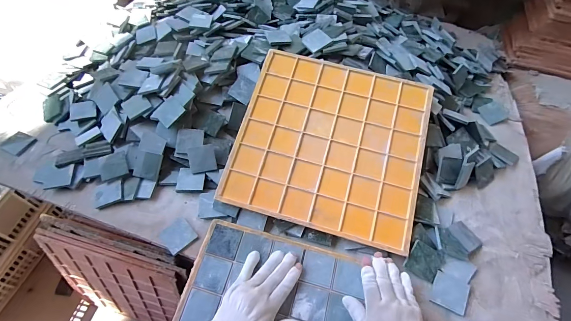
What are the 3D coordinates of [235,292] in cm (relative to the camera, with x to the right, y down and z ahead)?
(-7.3, 19.2, 43.0)

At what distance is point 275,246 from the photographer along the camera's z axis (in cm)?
49.3

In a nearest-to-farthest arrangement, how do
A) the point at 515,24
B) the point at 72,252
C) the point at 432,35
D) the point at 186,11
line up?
1. the point at 72,252
2. the point at 186,11
3. the point at 432,35
4. the point at 515,24

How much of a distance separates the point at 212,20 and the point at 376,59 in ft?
1.297

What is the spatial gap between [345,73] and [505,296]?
1.520ft

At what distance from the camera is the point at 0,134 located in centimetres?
56.9

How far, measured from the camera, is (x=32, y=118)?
1.963 feet

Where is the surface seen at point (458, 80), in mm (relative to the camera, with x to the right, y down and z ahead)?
(432, -201, 755)

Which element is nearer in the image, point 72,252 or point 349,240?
point 349,240

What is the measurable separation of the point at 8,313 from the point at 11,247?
0.199m

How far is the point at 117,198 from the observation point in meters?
0.528

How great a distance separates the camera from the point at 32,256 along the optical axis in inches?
32.74

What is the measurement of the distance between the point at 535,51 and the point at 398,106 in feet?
2.013

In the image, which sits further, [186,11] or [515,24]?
[515,24]

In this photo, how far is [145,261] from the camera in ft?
2.048

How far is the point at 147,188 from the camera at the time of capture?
55.0 centimetres

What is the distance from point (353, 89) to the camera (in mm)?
585

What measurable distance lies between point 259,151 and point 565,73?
93.9cm

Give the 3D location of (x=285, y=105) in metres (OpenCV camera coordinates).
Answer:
(-0.001, -0.106, 0.574)

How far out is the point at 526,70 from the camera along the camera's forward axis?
35.14 inches

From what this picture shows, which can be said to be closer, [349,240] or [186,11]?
[349,240]

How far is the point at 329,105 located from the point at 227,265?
0.344m

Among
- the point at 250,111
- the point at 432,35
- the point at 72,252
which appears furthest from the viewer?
the point at 432,35
